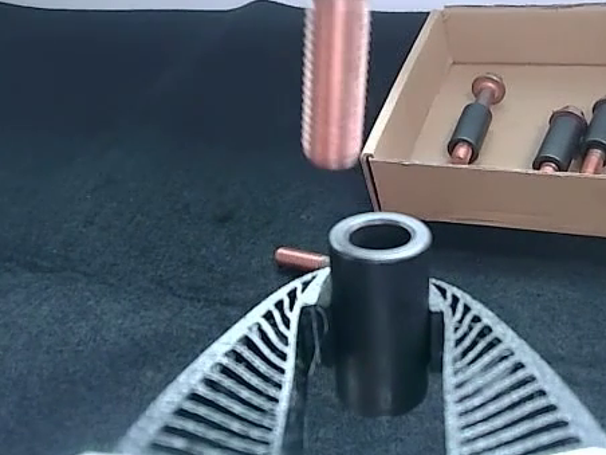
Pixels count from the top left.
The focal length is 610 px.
**Question:** To grasp the black sleeve, what opening width is needed (inches)?
**Answer:** Close to 0.8 inches.

**Question:** closer to camera: the box or the black sleeve?
**Answer:** Closer: the black sleeve

**Question:** Tell me how long the black sleeve is, end to end. Use inches.
**Answer:** Best guess, 1.6 inches.

